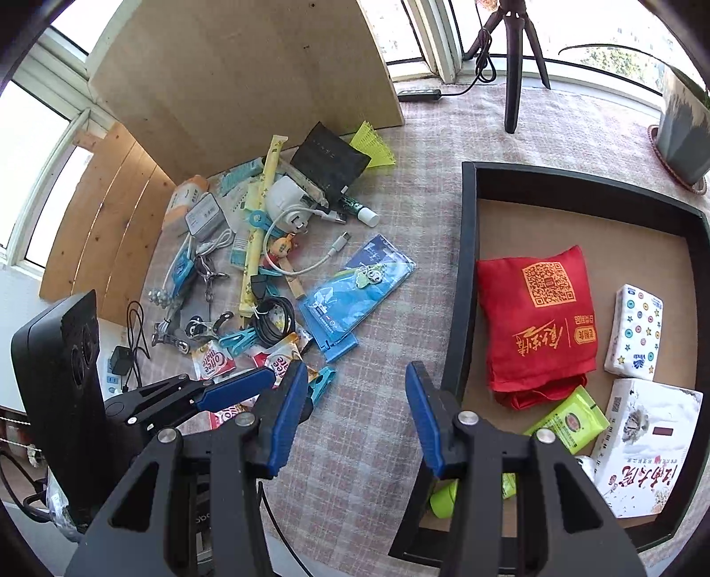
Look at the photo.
Operator: If the blue card pack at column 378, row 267 were pulled directly toward the red pouch, would it move to the right or left in the image?
Robot: Right.
Operator: To put a marker next to the blue card pack on the side farthest from the red pouch, should it go on the right or left of the blue card pack in the photo?
Robot: Left.
